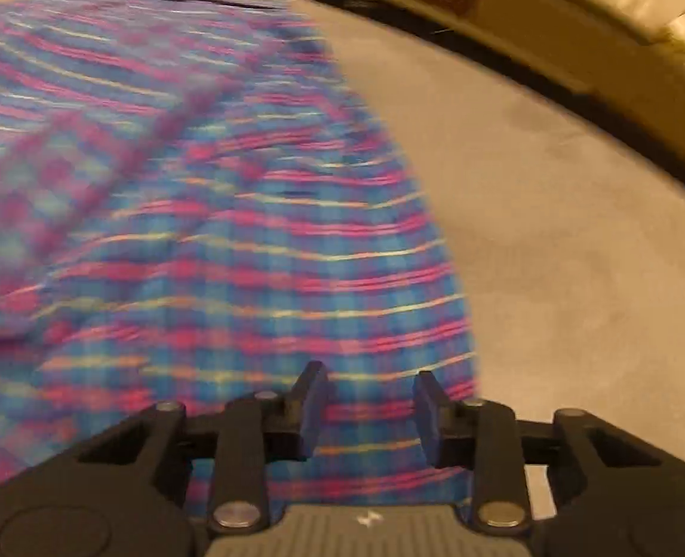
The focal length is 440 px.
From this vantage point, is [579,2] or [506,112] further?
[579,2]

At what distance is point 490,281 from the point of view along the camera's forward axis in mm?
189

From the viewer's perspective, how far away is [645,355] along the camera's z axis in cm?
16.2

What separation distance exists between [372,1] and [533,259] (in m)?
1.475

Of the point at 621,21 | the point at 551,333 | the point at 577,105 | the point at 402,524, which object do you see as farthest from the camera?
the point at 577,105

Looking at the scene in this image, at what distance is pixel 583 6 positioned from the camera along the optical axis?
3.076 feet

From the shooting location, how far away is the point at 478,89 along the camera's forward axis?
297mm

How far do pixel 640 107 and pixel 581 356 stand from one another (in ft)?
4.104

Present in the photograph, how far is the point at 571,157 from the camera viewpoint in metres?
0.255

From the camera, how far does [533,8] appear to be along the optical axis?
3.244 ft

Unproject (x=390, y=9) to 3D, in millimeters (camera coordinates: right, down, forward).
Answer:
(152, -918, 1324)

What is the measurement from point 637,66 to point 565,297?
1.196m

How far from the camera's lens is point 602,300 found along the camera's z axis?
7.20 inches

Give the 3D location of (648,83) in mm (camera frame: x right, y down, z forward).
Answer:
(851, -551, 951)

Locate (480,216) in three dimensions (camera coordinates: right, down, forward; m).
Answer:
(0.069, -0.032, 0.217)

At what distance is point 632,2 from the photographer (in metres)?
0.947

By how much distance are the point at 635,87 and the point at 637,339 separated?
121.2 cm

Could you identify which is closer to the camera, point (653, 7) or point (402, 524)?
point (402, 524)

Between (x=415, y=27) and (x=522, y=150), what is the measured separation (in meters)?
1.322

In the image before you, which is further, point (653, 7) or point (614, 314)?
point (653, 7)

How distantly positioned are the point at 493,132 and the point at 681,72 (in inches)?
45.26

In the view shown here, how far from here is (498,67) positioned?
1.270 meters

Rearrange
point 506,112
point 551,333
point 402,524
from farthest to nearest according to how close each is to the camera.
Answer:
point 506,112, point 551,333, point 402,524
